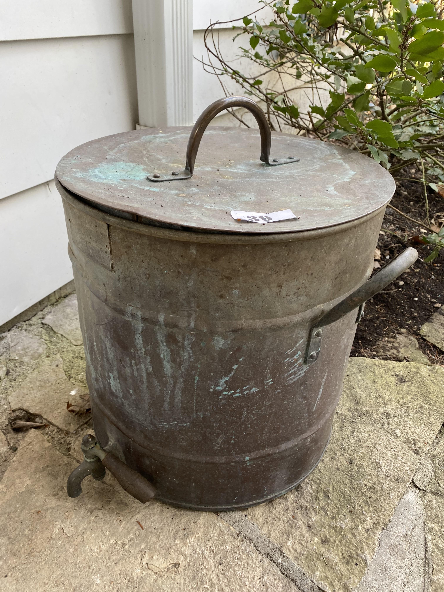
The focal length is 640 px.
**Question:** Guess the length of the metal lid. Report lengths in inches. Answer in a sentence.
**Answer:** In the real world, the longest dimension of the metal lid is about 15.0 inches.

